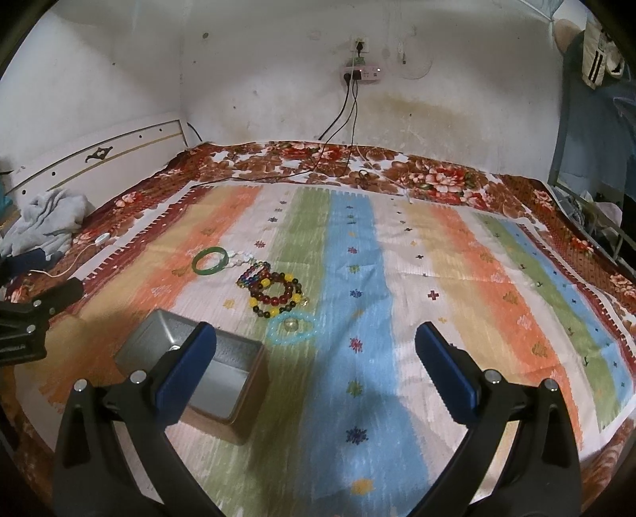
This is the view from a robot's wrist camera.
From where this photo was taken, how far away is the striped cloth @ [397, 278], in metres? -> Depth: 0.422 m.
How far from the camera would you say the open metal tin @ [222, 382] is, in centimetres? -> Its depth is about 24.1 cm.
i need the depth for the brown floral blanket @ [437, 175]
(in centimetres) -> I'd say 90.6 cm.
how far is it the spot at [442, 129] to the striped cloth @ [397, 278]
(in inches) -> About 37.7 in apart.
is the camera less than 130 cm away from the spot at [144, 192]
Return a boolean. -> true
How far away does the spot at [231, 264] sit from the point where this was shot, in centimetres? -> 43.4 cm.
